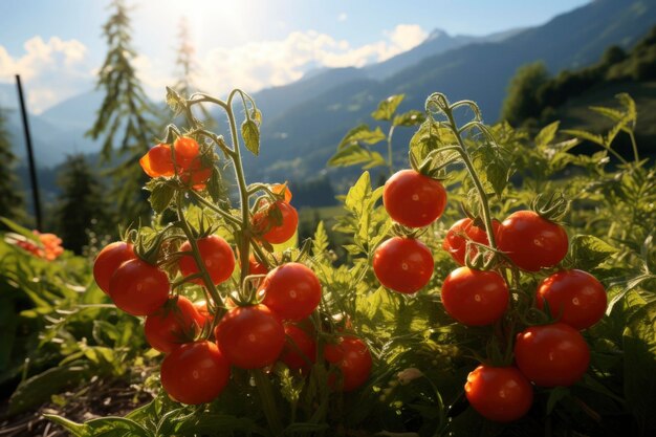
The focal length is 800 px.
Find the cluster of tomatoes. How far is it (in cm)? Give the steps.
Location: (230, 320)
Endpoints: (93, 274), (368, 349)
Apparent size = √((368 - 93)² + (349 - 274)²) = 285 px
True size ≈ 22.5 cm
Depth = focal length × true size / apparent size = 800 × 22.5 / 285 = 63.2 cm
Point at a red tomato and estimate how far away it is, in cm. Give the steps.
Location: (551, 354)
Endpoints: (515, 348), (589, 362)
Apparent size = √((589 - 515)² + (362 - 348)²) = 75 px
True size ≈ 5.9 cm
Depth = focal length × true size / apparent size = 800 × 5.9 / 75 = 62.9 cm
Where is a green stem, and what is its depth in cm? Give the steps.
Location: (241, 194)
Endpoints: (233, 91), (243, 280)
Apparent size = √((243 - 233)² + (280 - 91)²) = 189 px
True size ≈ 15.2 cm
Depth = focal length × true size / apparent size = 800 × 15.2 / 189 = 64.3 cm
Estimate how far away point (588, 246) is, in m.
0.667
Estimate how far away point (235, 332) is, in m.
0.621
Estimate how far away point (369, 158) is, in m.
0.792
